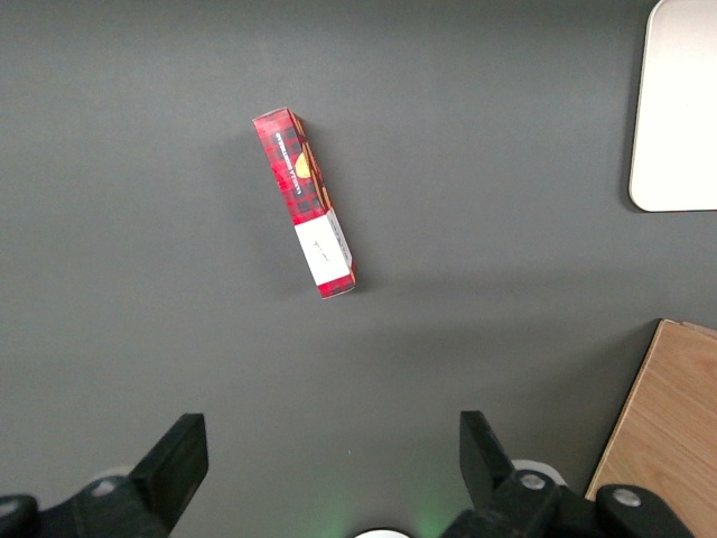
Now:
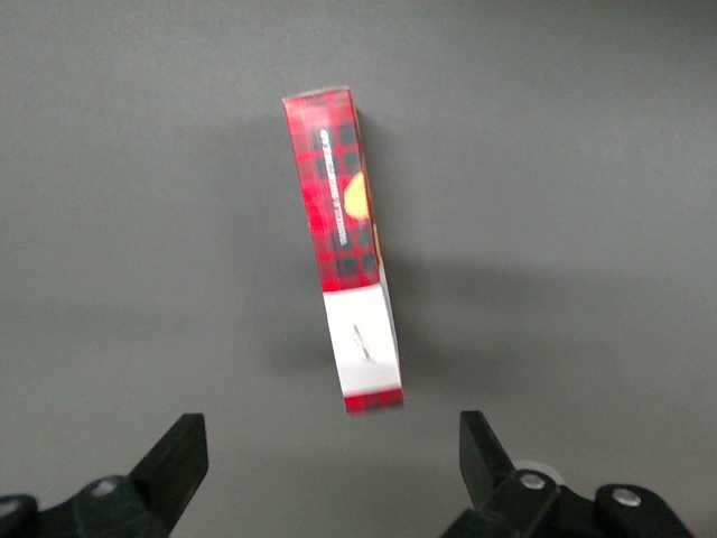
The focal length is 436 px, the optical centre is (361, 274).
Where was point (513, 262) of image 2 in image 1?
[418, 196]
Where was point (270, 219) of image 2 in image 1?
[259, 196]
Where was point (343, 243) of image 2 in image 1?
[299, 193]
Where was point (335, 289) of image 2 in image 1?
[300, 222]
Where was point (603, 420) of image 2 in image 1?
[502, 293]
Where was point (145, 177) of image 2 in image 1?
[176, 184]
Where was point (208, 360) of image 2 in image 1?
[235, 296]
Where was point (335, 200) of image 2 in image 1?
[290, 170]
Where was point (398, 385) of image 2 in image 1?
[348, 273]
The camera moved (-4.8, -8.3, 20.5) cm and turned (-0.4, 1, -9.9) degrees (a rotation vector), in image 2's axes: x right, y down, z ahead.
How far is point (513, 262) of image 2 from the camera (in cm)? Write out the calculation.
In image 1: (418, 196)
Lens distortion: small
Without the rotation = (418, 196) rotated by (0.4, -1, 9.9) degrees = (423, 203)
Parallax in x = 423 − 513 = -90 px
Pixels from centre = 423 − 361 = 62 px
Depth = (focal length × move right − pixels from centre × move ahead) / parallax = (436 × (-4.8) − 62 × 20.5) / (-90) = (-2092.8 − 1271) / (-90) = -3363.8 / (-90) = 37.4 cm
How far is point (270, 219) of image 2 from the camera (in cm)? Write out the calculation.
In image 1: (259, 196)
Lens distortion: small
Without the rotation = (259, 196) rotated by (0.4, -1, 9.9) degrees = (266, 175)
Parallax in y = 175 − 219 = -44 px
Pixels from centre = 175 − 274 = -99 px
Depth = (focal length × move down − pixels from centre × move ahead) / parallax = (436 × (-8.3) − (-99) × 20.5) / (-44) = (-3618.8 − (-2029.5)) / (-44) = -1589.3 / (-44) = 36.1 cm
